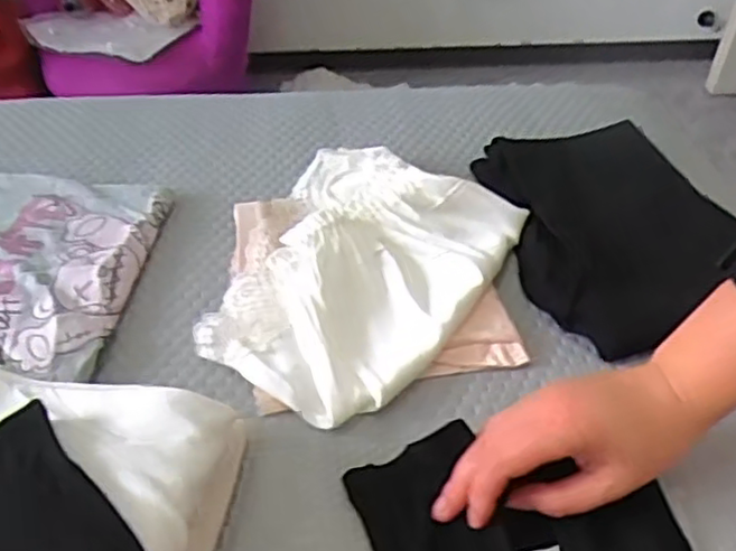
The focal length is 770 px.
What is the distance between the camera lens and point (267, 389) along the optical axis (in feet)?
1.665

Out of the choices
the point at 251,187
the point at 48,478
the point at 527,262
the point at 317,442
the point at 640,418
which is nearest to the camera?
the point at 48,478

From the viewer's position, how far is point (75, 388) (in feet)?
1.521

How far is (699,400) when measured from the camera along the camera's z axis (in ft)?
1.378

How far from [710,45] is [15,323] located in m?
2.157

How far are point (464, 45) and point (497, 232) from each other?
170.2cm

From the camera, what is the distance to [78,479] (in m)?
0.383

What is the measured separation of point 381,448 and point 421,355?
2.79 inches

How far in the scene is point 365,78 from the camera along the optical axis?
6.751ft

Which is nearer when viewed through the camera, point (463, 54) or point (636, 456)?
point (636, 456)

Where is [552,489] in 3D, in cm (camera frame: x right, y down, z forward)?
(10.3, 12.0, 43.3)

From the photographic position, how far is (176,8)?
60.20 inches

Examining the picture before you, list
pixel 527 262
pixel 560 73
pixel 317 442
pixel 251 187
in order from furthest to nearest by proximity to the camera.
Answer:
pixel 560 73 → pixel 251 187 → pixel 527 262 → pixel 317 442

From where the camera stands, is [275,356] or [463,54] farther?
[463,54]

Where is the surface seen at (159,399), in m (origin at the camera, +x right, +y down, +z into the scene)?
(-0.118, 0.070, 0.437)

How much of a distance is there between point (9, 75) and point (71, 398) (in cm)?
121.2

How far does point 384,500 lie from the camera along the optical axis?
458 millimetres

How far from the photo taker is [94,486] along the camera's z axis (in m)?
0.383

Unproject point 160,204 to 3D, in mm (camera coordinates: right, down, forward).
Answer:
(-172, -59, 639)

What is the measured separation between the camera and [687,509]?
18.63 inches

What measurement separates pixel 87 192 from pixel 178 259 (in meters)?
0.109

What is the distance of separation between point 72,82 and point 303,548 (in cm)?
130.4

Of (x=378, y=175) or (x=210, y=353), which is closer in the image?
(x=210, y=353)
